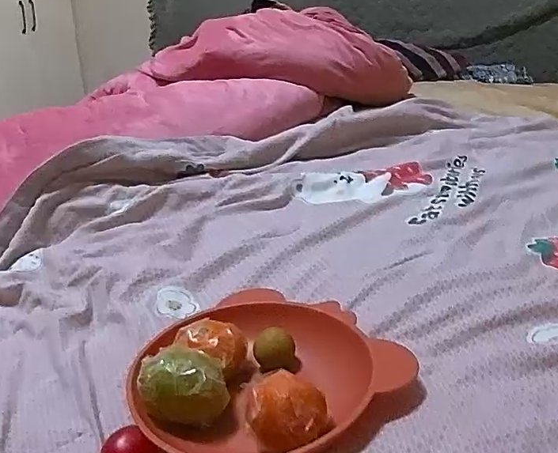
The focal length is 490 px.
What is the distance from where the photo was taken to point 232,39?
1006mm

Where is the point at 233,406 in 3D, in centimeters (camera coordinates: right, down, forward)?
(-2.8, 10.1, 26.2)

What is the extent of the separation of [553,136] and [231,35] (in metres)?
0.686

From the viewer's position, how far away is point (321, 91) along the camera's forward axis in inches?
42.03

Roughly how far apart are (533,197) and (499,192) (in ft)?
0.129

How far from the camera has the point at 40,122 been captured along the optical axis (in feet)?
2.096

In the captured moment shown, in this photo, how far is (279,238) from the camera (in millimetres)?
432

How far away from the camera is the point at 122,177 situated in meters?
0.583

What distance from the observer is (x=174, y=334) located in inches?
12.43

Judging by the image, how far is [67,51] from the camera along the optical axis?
8.911 ft

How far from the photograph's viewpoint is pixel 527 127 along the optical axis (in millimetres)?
787

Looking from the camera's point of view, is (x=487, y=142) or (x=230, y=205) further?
(x=487, y=142)

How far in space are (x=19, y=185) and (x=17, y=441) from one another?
1.139ft

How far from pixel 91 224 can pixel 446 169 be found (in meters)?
0.438

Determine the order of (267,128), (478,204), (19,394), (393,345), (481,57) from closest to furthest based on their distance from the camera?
1. (393,345)
2. (19,394)
3. (478,204)
4. (267,128)
5. (481,57)

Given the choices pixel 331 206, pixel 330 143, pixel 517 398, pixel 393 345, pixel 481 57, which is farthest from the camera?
pixel 481 57

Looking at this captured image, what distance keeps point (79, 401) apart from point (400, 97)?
109.9 cm

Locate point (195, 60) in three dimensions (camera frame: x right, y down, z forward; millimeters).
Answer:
(-187, -368, 1013)

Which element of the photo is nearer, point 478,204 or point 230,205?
point 478,204

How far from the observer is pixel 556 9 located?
64.75 inches

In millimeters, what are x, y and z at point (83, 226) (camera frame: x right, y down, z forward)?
(-227, -10, 536)

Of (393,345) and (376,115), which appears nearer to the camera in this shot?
(393,345)

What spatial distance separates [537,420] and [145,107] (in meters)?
0.655
